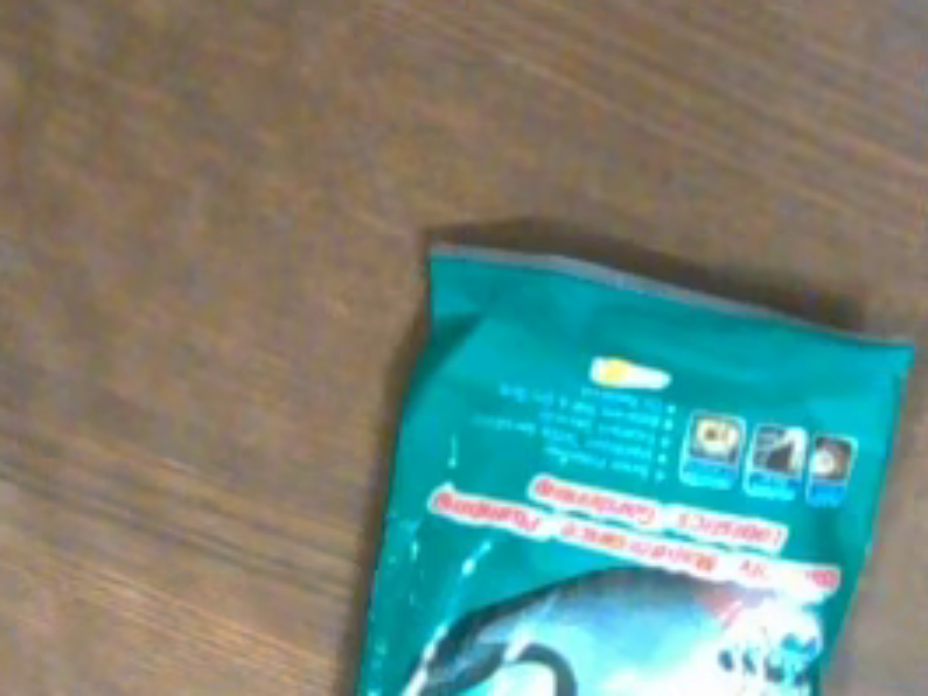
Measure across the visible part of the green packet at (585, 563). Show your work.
Real span ≈ 12.8 cm
Edge pixels: (388, 526), (842, 612)
Apparent span = √((842 - 388)² + (612 - 526)²) = 462 px
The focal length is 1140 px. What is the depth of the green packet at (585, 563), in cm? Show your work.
Depth = focal length × real span / apparent span = 1140 × 12.8 / 462 = 31.6 cm
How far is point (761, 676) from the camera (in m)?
0.309
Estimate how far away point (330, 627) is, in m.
0.327
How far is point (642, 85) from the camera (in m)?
0.346
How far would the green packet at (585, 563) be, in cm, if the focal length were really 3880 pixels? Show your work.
Depth = focal length × real span / apparent span = 3880 × 12.8 / 462 = 107.5 cm
